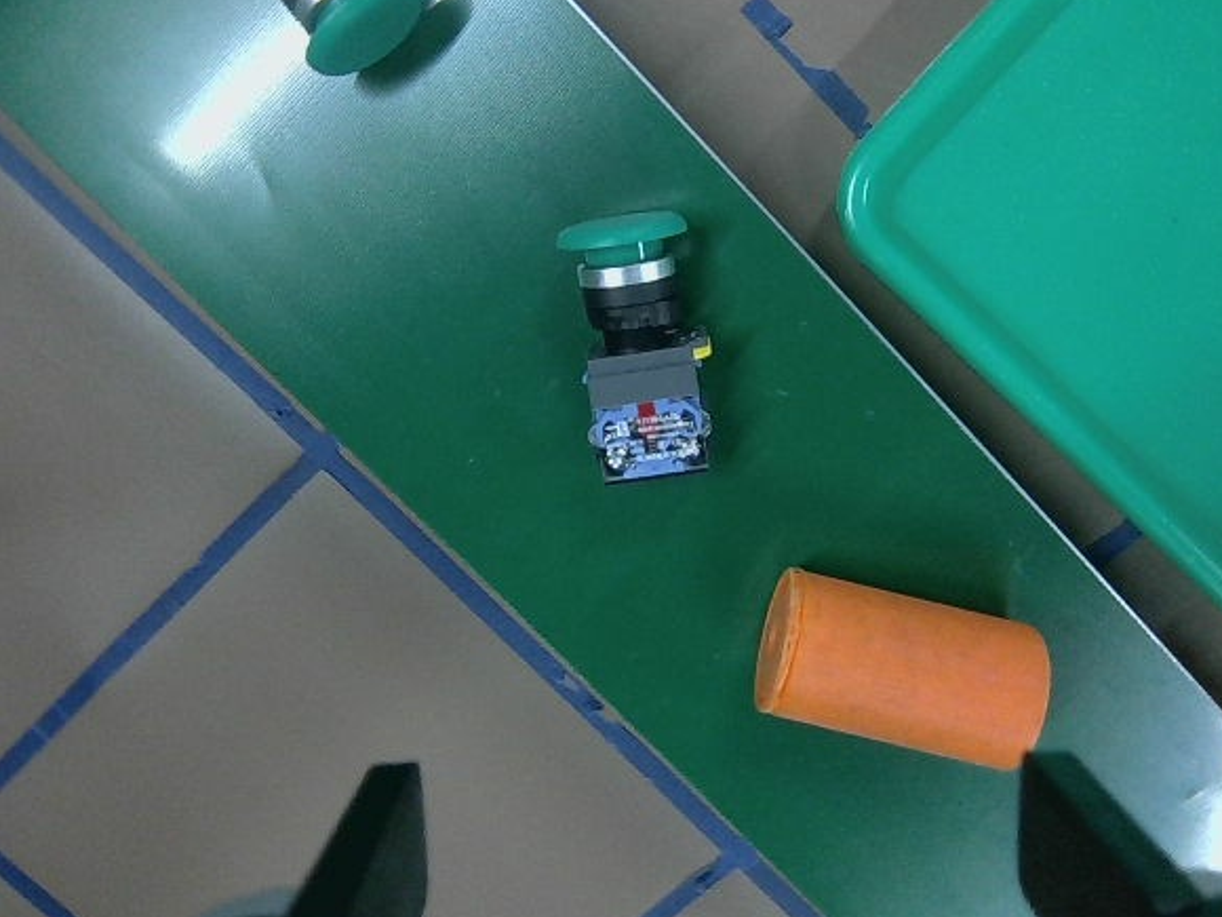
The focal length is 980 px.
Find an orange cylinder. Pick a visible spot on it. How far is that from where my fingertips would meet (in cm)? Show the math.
Where the fingertips would meet: pixel (714, 778), depth ≈ 16.0 cm
Orange cylinder: pixel (875, 662), depth ≈ 30.0 cm
Ahead = object depth - fingertip depth = 30.0 - 16.0 = 14.0 cm
Right of the fingertips ≈ 5.9 cm
Down from the fingertips ≈ 1.5 cm
Total distance = √(ahead² + right² + down²) = √(14.0² + 5.9² + 1.5²) = 15.3 cm
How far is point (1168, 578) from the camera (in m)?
0.387
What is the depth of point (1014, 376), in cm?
34.8
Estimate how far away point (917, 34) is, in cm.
35.2
